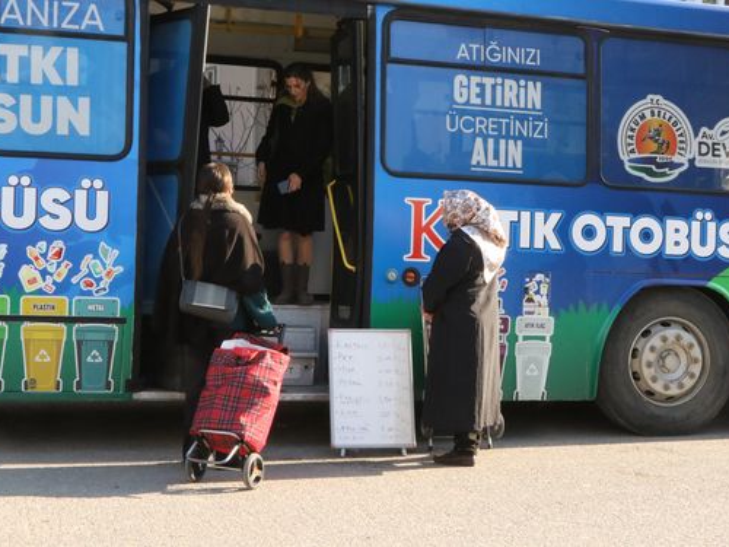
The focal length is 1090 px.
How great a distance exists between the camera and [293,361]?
7613 mm

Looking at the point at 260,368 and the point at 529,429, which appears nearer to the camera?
the point at 260,368

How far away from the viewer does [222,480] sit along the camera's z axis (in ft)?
21.0

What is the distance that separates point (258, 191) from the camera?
30.9 feet

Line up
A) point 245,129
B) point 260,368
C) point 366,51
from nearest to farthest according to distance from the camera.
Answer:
point 260,368
point 366,51
point 245,129

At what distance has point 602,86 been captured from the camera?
793 centimetres

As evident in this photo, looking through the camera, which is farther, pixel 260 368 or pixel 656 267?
pixel 656 267

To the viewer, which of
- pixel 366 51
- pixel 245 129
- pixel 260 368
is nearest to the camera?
pixel 260 368

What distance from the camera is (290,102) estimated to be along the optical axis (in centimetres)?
856

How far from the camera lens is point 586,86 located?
7.90 metres

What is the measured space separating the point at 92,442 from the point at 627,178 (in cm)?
422

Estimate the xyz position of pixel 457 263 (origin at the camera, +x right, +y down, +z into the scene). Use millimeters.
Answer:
(577, -64, 6838)

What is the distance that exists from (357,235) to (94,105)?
76.3 inches

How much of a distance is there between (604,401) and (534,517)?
98.9 inches

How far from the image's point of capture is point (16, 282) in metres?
6.68

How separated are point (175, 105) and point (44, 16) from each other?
0.98 metres

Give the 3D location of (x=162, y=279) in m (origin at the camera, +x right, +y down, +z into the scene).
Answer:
(-1.24, 0.04, 6.66)

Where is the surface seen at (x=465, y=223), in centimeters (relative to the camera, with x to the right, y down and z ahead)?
(64, -32, 697)

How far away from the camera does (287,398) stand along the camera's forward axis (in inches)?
284

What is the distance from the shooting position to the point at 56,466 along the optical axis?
659cm

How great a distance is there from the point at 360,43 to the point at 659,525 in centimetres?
369

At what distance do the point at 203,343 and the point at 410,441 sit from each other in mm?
1570
